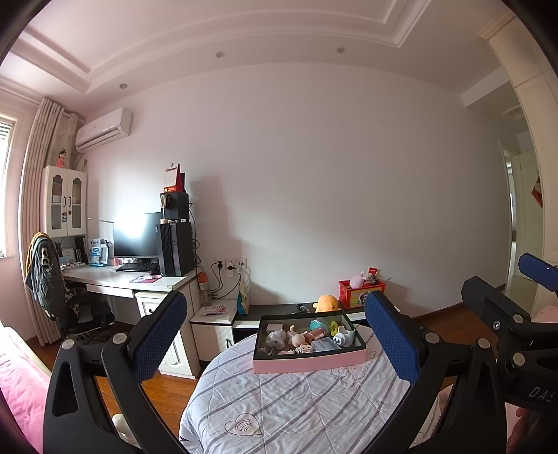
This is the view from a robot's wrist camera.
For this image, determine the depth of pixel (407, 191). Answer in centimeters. Around 164.4 centimeters.
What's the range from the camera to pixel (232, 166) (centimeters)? Around 167.0 centimeters.
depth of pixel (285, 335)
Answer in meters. Around 0.578 meters.
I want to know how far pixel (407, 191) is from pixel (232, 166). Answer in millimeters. Around 1552 millimeters.
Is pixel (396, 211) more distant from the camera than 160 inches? No.
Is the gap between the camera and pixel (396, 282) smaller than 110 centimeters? No.
